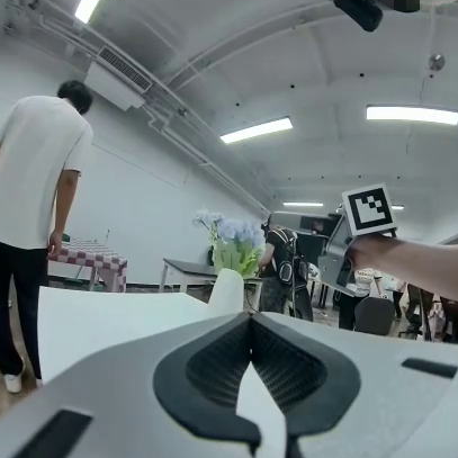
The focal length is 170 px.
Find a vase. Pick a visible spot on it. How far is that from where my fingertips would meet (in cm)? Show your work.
Where the fingertips would meet: at (262, 312), depth ≈ 11.0 cm
Vase: at (225, 288), depth ≈ 31.5 cm
Forward = object depth - fingertip depth = 31.5 - 11.0 = 20.5 cm
Right of the fingertips ≈ -5.7 cm
Down from the fingertips ≈ 5.1 cm
Total distance = √(forward² + right² + down²) = √(20.5² + (-5.7)² + 5.1²) = 21.9 cm
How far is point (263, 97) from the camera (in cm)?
240.9
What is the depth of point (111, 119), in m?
1.955
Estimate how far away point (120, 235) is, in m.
2.482
